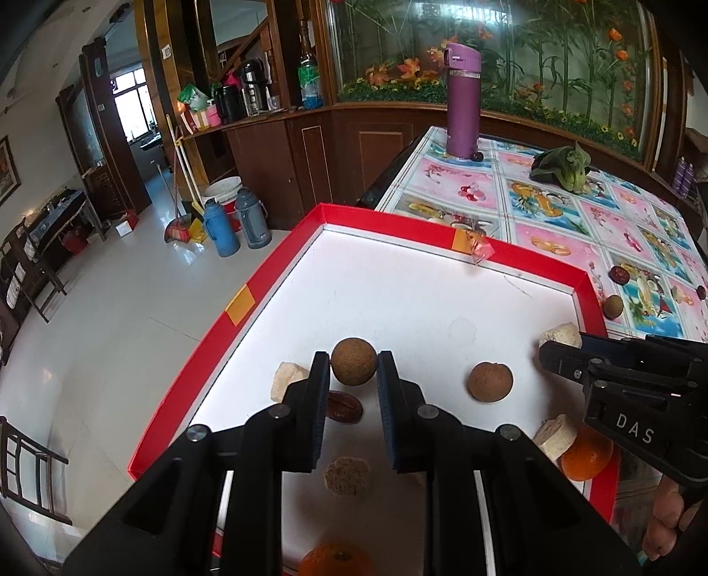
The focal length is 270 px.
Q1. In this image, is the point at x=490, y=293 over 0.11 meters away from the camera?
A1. yes

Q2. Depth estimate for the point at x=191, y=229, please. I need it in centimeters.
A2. about 175.9 centimeters

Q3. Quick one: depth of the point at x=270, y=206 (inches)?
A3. about 61.7 inches

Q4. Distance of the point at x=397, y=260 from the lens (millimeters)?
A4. about 226 millimeters

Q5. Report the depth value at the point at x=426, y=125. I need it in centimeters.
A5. about 107.1 centimeters

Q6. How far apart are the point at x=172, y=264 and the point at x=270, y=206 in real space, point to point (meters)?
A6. about 0.814 meters

